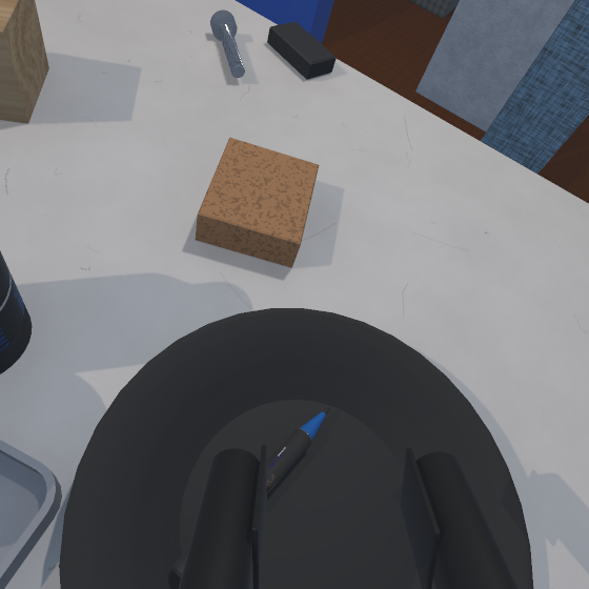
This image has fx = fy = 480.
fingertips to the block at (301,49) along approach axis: 31 centimeters
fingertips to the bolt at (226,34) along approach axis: 30 centimeters
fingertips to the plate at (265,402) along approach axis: 9 centimeters
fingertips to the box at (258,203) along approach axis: 16 centimeters
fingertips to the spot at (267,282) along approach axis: 15 centimeters
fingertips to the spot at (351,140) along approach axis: 26 centimeters
